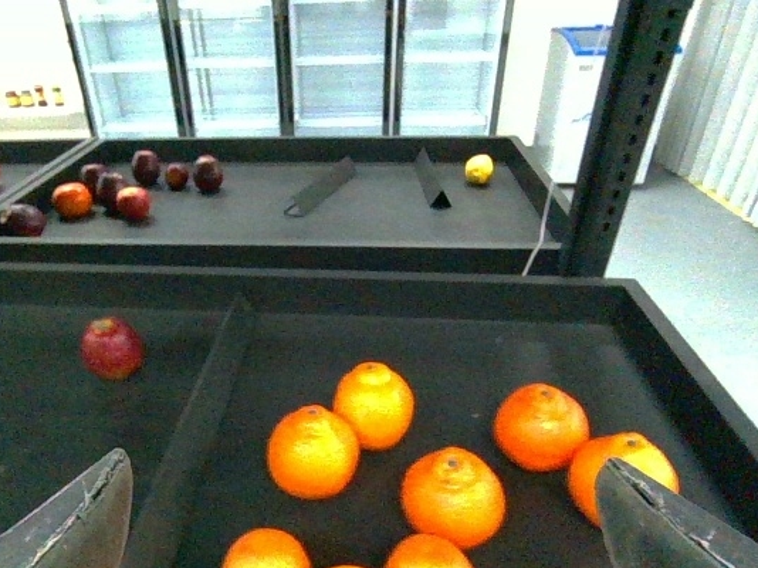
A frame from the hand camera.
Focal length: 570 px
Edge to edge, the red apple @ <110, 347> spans 0.08 m.
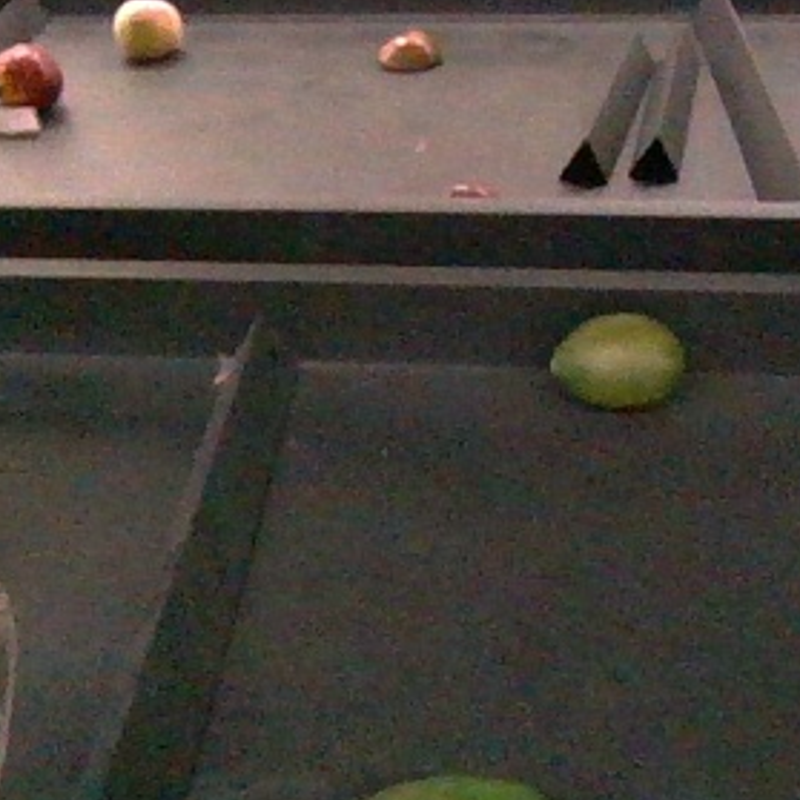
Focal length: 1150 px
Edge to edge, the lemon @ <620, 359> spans 0.09 m.
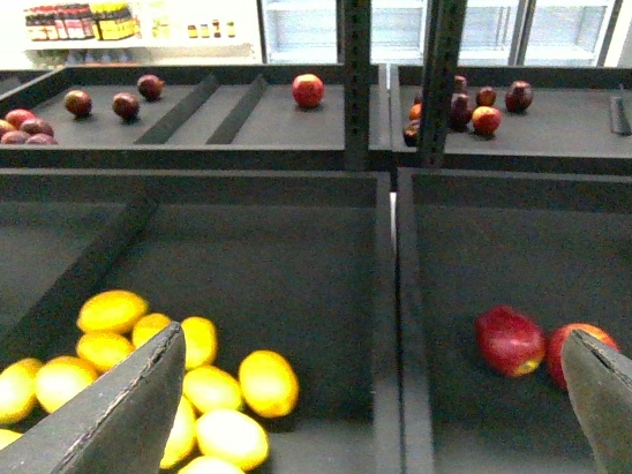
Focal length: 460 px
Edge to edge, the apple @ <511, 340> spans 0.08 m.
